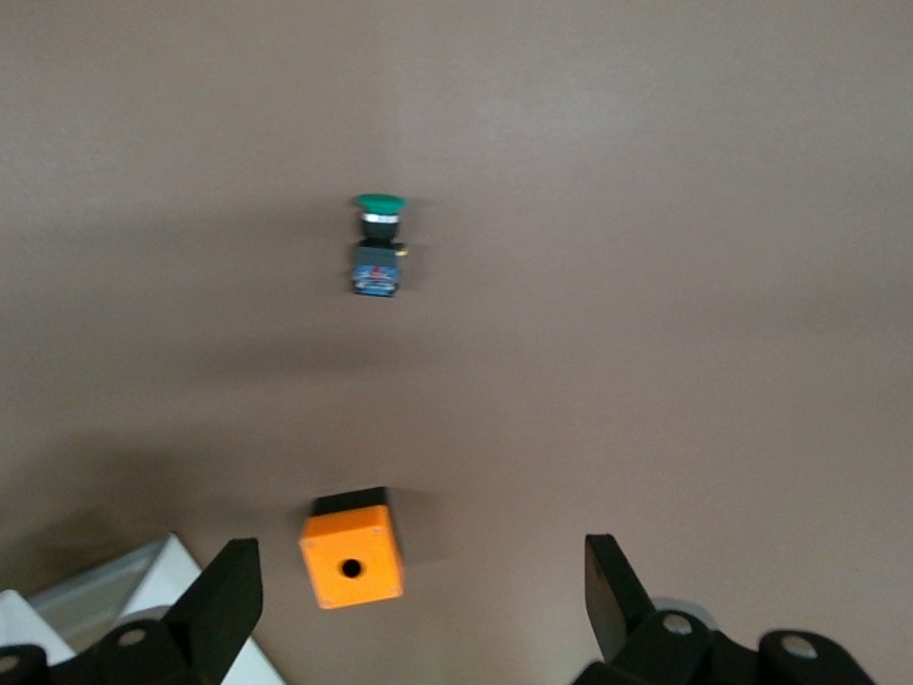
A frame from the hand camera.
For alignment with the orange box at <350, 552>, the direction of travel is left.
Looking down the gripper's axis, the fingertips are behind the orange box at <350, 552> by 0.303 m.
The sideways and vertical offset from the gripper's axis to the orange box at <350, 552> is 0.082 m left and 0.159 m down.
